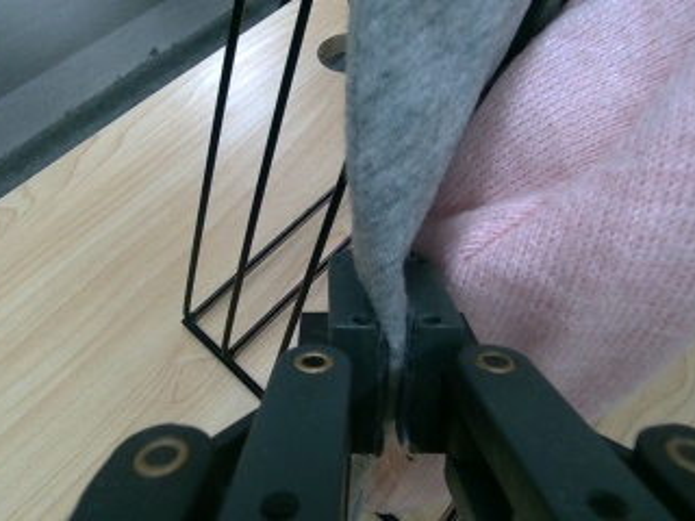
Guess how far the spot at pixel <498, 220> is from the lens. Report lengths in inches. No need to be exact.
4 in.
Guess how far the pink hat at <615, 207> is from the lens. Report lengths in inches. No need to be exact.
3 in.
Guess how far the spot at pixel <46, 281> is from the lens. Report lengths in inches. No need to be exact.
10 in.
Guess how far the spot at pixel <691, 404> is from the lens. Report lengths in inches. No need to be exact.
9 in.
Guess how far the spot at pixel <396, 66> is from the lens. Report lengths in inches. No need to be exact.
3 in.
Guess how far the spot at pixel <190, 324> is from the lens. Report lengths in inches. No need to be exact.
10 in.
